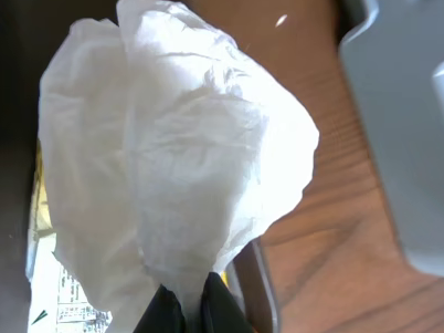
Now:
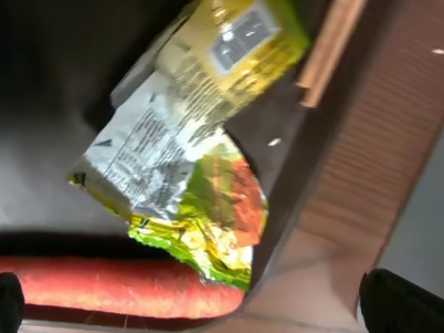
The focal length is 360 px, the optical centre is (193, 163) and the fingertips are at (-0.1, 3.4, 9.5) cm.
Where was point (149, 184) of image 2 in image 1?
[104, 315]
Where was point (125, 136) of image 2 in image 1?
[54, 298]
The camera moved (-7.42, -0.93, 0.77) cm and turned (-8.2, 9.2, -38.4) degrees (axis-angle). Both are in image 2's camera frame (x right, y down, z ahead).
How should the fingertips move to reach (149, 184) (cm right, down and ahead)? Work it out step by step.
Same point in image 1: (104, 315)
Lens distortion: small
With the camera's turn undone = (104, 315) rotated by (8.2, -9.2, 38.4) degrees = (-15, 161)
Shift in x = -15 - 149 = -164 px
Pixels from centre = -15 - 193 = -208 px
Depth = (focal length * move right - pixels from centre * move ahead) / shift = (360 * (-7.42) - (-208) * 0.77) / (-164) = (-2671.2 - (-160.16)) / (-164) = -2511.04 / (-164) = 15.3 cm
Right of the camera = (x - centre x) * depth / focal length = (149 - 193) * 15.3 / 360 = -1.9 cm
Down from the camera = (y - centre y) * depth / focal length = (184 - 163) * 15.3 / 360 = 0.9 cm
From the fingertips = (right, down, depth) - fingertips = (-1.9, 0.9, 15.3) - (-0.1, 3.4, 9.5) = (-1.8, -2.5, 5.8) cm
Between the fingers? no
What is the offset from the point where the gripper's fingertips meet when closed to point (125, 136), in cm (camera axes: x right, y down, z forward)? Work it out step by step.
Same point in image 1: (54, 298)
Lens distortion: small
With the camera's turn undone = (54, 298) rotated by (8.2, -9.2, 38.4) degrees = (-52, 114)
Shift in x = -52 - 125 = -177 px
Pixels from centre = -52 - 193 = -245 px
Depth = (focal length * move right - pixels from centre * move ahead) / shift = (360 * (-7.42) - (-245) * 0.77) / (-177) = (-2671.2 - (-188.65)) / (-177) = -2482.55 / (-177) = 14.0 cm
Right of the camera = (x - centre x) * depth / focal length = (125 - 193) * 14.0 / 360 = -2.6 cm
Down from the camera = (y - centre y) * depth / focal length = (136 - 163) * 14.0 / 360 = -1.1 cm
From the fingertips = (right, down, depth) - fingertips = (-2.6, -1.1, 14.0) - (-0.1, 3.4, 9.5) = (-2.5, -4.5, 4.5) cm
Between the fingers? no
